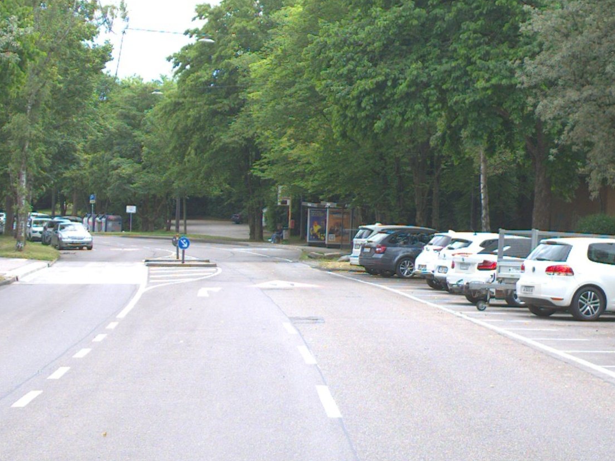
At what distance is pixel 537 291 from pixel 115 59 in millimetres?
44605

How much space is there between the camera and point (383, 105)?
54426 millimetres

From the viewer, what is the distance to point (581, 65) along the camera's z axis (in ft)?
141

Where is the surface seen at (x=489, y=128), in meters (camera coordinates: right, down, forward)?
(5.07, -2.83, 53.40)

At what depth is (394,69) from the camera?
54.4 meters

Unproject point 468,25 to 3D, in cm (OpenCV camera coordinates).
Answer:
(454, -575, 5432)

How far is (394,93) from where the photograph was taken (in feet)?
178

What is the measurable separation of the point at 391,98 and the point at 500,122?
10.6 feet

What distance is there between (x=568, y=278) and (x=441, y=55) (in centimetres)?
2190

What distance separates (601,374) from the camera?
20.6 meters

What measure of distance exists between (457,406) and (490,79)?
37144 millimetres

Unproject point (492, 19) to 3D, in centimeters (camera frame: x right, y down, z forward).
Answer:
(521, -590, 5409)

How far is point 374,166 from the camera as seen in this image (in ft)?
252

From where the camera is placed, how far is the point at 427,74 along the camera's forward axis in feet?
176

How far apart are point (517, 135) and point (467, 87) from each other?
33.1ft

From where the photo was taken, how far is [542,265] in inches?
1363

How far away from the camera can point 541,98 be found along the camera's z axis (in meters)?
52.3
